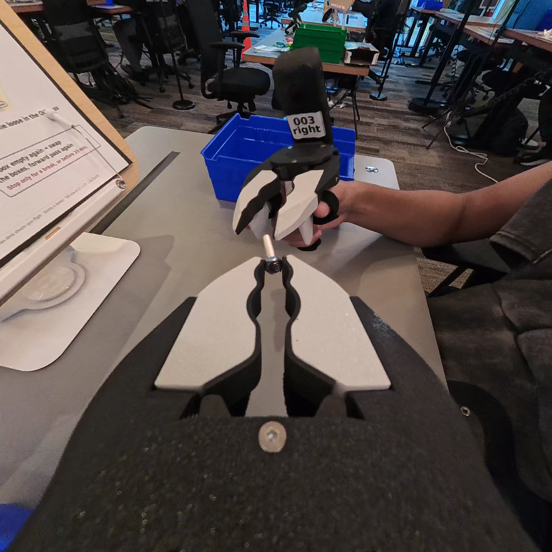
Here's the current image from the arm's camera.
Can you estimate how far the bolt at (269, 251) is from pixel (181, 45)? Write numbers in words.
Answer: four hundred nineteen centimetres
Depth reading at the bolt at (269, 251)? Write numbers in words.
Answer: fourteen centimetres
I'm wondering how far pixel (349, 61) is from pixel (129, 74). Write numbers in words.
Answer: three hundred forty-five centimetres
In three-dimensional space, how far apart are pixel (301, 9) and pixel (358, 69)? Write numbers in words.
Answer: one hundred five centimetres
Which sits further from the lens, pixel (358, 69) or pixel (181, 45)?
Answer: pixel (181, 45)
